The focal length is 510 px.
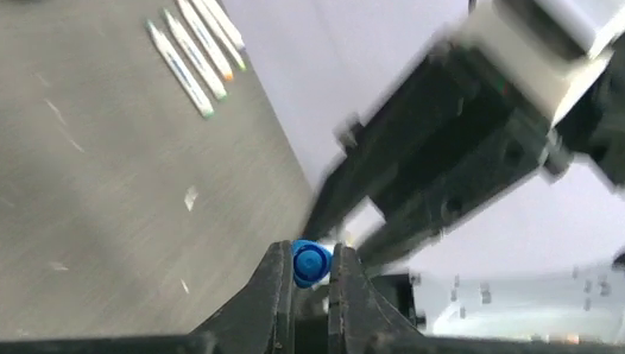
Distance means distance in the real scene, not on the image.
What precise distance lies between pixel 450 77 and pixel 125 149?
11.98 inches

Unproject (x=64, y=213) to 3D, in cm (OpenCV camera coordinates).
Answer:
(-16.8, 2.5, 34.8)

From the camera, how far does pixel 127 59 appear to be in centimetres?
47.0

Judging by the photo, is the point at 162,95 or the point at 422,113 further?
the point at 162,95

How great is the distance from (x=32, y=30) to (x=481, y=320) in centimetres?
44.1

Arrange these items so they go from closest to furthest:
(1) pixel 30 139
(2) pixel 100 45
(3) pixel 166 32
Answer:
(1) pixel 30 139 → (2) pixel 100 45 → (3) pixel 166 32

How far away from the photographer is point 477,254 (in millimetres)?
792

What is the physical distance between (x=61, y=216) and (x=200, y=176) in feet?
0.58

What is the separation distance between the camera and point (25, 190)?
1.071ft

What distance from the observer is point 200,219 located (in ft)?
1.59

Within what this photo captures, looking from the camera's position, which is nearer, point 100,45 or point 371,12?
point 100,45

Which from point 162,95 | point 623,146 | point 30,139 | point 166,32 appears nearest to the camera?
point 623,146

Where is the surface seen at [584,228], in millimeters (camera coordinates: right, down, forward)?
(398, 76, 743)

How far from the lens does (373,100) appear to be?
732 mm

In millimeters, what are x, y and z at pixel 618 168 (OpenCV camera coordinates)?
(182, -5, 302)

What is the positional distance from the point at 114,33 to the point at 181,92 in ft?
0.29

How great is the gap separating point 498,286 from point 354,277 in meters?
0.41

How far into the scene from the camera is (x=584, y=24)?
6.53 inches

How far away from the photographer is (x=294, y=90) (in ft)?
2.45

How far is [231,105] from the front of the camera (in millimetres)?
619

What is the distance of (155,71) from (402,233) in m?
0.36

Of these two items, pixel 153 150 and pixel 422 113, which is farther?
pixel 153 150

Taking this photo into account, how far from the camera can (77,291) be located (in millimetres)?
335
